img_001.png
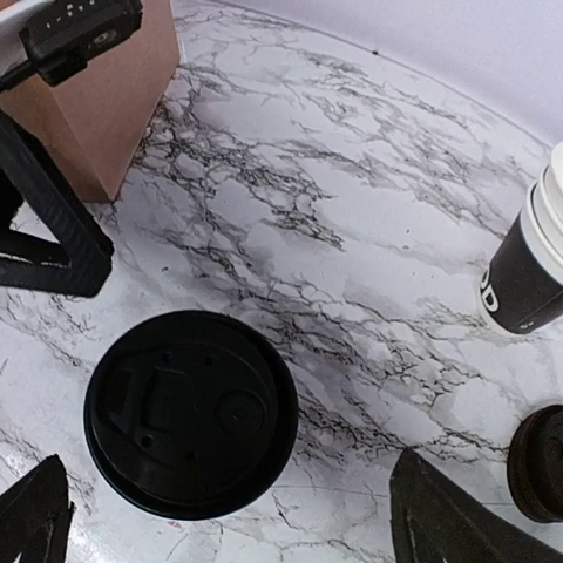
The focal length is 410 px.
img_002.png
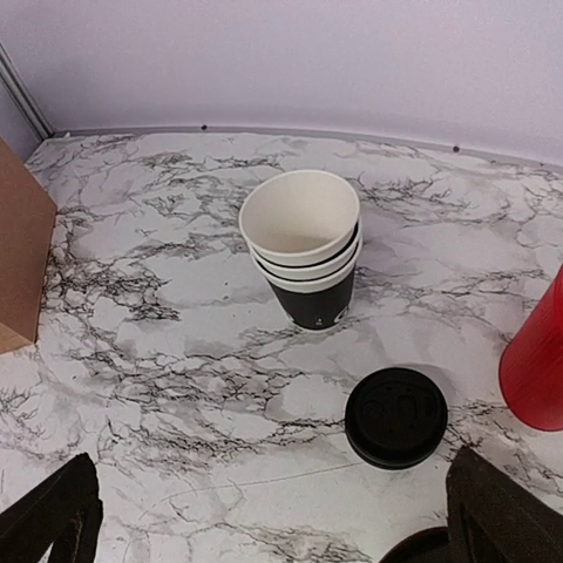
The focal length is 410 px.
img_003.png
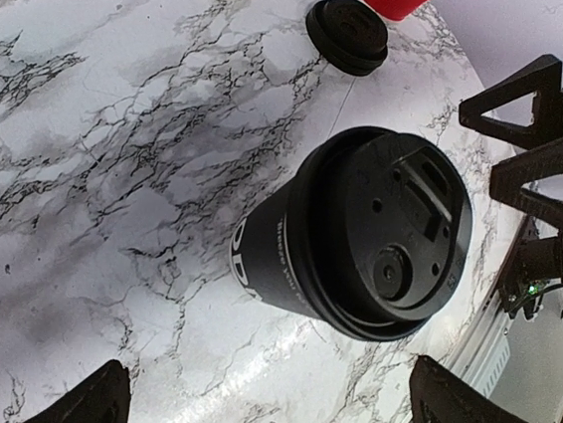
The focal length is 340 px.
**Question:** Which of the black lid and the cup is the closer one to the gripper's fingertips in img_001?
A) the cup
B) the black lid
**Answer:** B) the black lid

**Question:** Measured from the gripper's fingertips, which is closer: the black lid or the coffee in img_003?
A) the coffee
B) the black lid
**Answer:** A) the coffee

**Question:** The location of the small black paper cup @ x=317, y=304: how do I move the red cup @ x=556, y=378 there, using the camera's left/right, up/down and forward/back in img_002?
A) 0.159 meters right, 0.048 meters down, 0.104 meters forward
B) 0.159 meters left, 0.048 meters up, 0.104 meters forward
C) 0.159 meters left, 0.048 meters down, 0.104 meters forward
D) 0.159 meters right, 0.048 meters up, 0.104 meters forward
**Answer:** B) 0.159 meters left, 0.048 meters up, 0.104 meters forward

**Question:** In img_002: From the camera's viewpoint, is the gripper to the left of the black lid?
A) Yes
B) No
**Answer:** A) Yes

